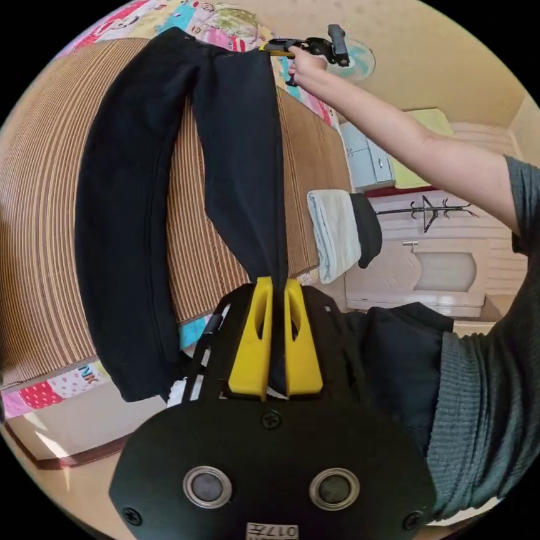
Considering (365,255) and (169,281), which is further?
(365,255)

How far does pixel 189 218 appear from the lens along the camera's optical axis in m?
0.33

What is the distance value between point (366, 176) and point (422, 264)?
54.35 inches

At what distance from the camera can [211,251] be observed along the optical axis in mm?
360

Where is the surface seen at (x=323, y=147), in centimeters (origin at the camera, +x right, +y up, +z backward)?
(24.8, 59.7, -71.6)

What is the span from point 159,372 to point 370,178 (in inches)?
89.68

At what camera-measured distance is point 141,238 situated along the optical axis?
0.795 ft

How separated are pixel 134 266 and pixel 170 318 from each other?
0.357 ft

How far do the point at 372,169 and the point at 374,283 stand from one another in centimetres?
161.5

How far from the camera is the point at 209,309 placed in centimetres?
34.9

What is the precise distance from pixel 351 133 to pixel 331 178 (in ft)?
5.46

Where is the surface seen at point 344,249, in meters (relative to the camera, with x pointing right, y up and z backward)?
(0.302, 0.087, -0.675)

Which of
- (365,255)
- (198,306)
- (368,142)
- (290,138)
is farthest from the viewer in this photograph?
(368,142)

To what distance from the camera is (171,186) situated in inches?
11.60

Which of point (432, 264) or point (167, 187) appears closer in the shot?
point (167, 187)

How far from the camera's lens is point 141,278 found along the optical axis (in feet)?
0.80

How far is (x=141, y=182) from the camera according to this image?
9.22 inches

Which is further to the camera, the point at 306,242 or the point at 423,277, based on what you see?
the point at 423,277

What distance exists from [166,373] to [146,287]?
6.32 inches

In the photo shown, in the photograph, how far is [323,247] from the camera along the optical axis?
62.4cm

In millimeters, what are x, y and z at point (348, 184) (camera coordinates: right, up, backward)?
(451, 507, -906)

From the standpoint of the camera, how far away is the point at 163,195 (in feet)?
0.90

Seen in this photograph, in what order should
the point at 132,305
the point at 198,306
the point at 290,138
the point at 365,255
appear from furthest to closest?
the point at 365,255, the point at 290,138, the point at 198,306, the point at 132,305
